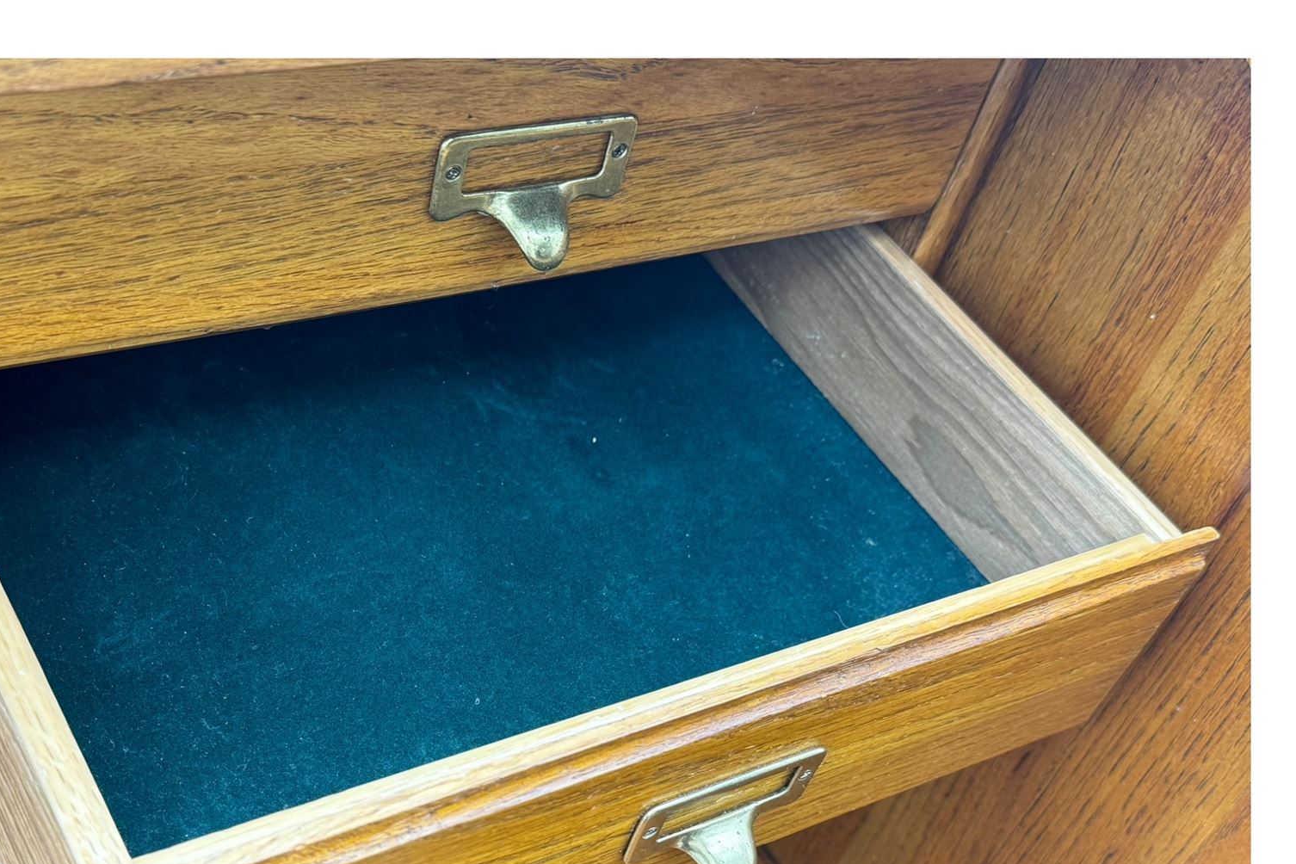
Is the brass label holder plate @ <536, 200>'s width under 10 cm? yep
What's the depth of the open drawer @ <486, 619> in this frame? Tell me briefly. The open drawer @ <486, 619> sits 81.4 cm from the camera.
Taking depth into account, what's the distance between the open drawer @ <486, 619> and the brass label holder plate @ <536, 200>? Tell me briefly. The distance from the open drawer @ <486, 619> to the brass label holder plate @ <536, 200> is 14.5 cm.
